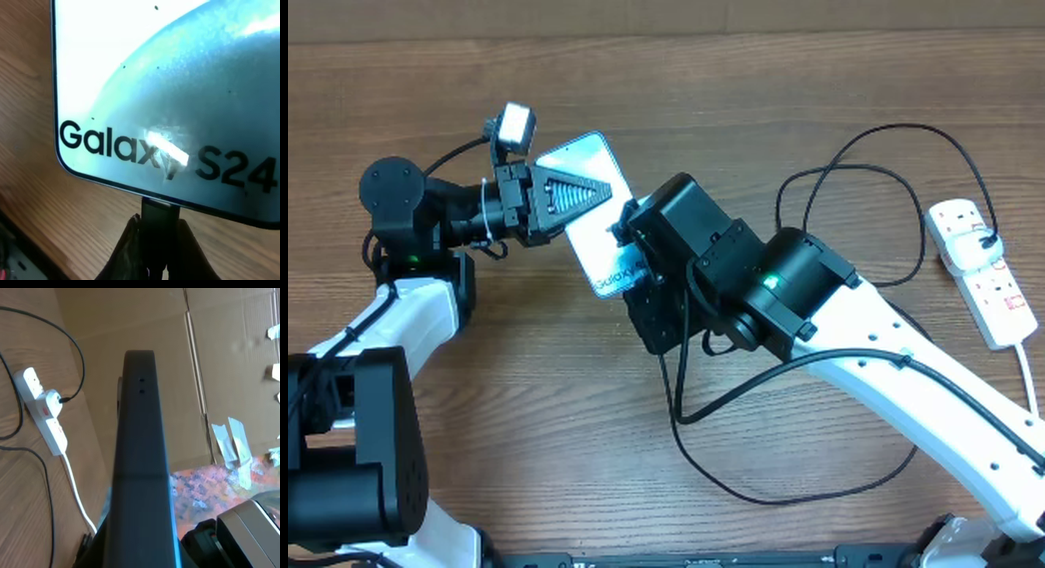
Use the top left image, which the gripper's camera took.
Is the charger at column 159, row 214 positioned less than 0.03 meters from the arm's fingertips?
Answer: Yes.
